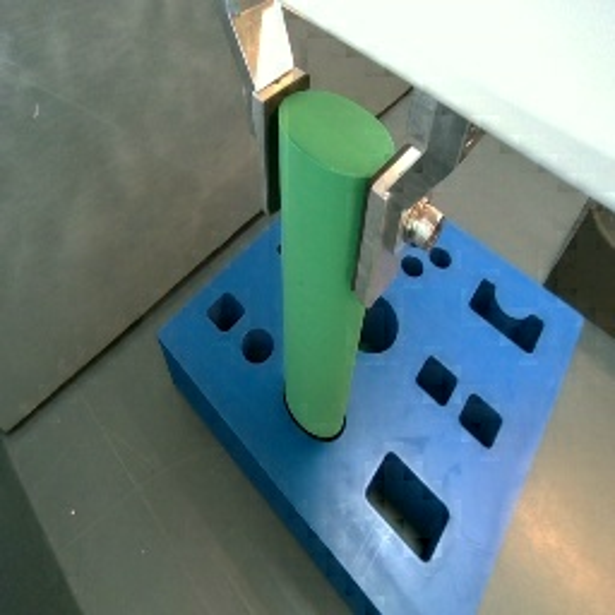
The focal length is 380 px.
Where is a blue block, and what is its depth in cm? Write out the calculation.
Pixel: (412, 508)
Edge pixels: (276, 508), (524, 277)
Span in the image = √((524 − 276)² + (508 − 277)²) = 339 px
Physical span ≈ 23.8 cm
Depth = focal length × physical span ÷ span in the image = 380 × 23.8 ÷ 339 = 26.7 cm
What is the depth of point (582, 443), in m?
0.294
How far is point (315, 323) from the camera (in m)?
0.164
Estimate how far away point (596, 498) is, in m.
0.273
